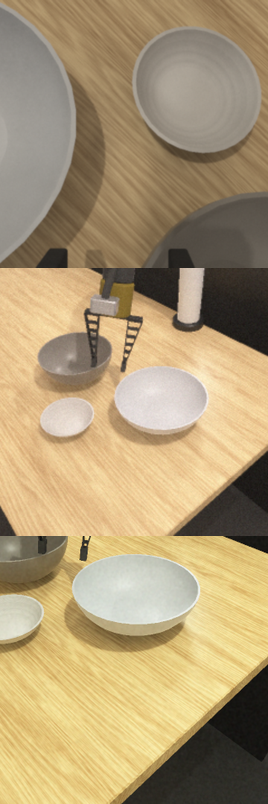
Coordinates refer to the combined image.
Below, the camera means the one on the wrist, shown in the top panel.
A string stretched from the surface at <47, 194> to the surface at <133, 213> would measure 73 mm.
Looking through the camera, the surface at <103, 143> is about 209 mm away.
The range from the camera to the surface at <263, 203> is 168 mm.
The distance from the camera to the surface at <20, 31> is 174 mm.
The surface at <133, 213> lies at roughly 201 mm from the camera.
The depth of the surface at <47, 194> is 157 mm.
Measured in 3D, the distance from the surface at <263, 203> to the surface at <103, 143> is 123 mm.
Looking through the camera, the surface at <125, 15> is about 238 mm away.
